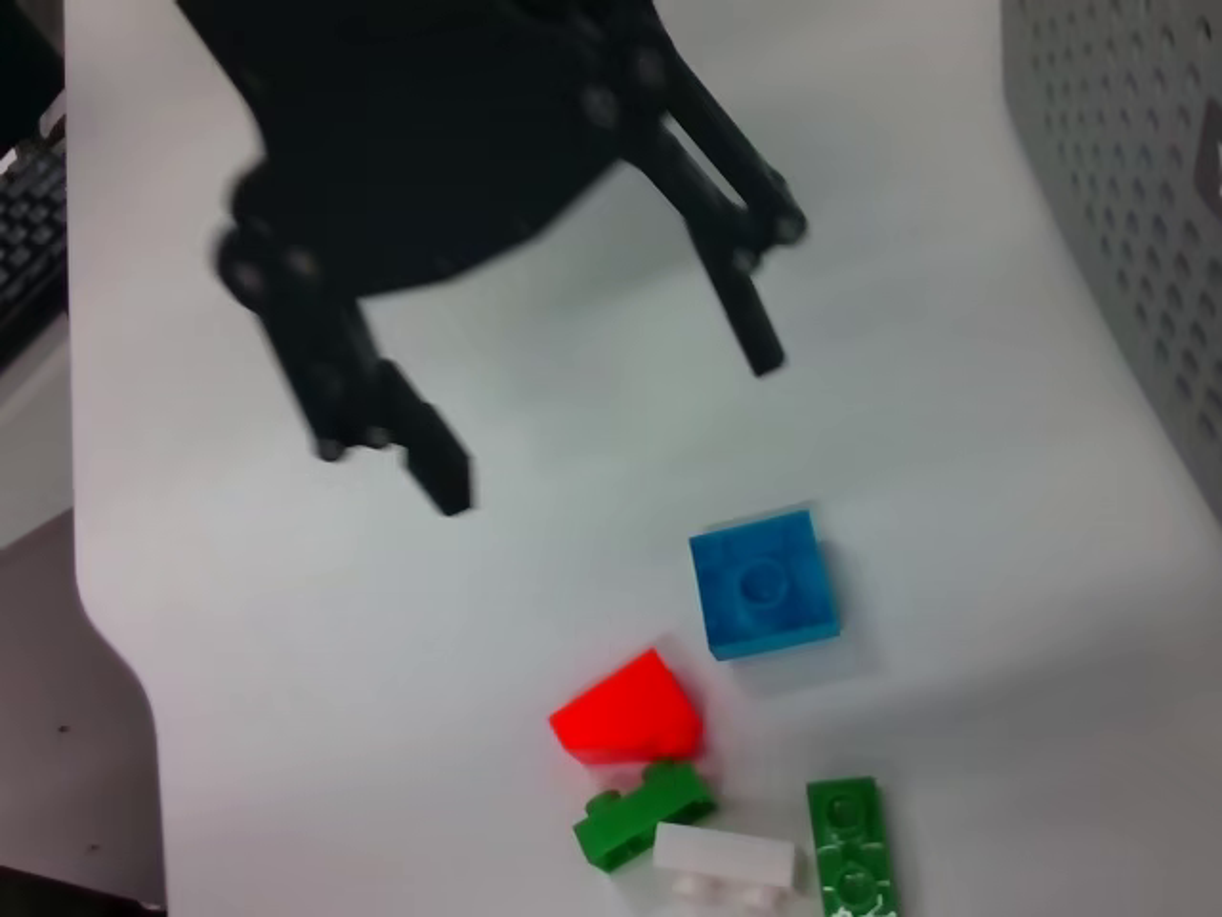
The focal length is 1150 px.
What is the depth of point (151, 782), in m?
0.882
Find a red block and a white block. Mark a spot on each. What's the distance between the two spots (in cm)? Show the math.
Red block: at (634, 717), depth: about 27.6 cm
White block: at (753, 868), depth: about 25.2 cm
Offset across the image: about 3.7 cm
Depth offset = 27.6 - 25.2 = 2.4 cm
Straight-line distance = sqrt(offset across the image^2 + depth offset^2) = sqrt(3.7^2 + 2.4^2) = 4.4 cm
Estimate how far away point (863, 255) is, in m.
0.331
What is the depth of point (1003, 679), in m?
0.267
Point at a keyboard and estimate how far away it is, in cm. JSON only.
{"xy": [35, 180], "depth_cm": 75.5}
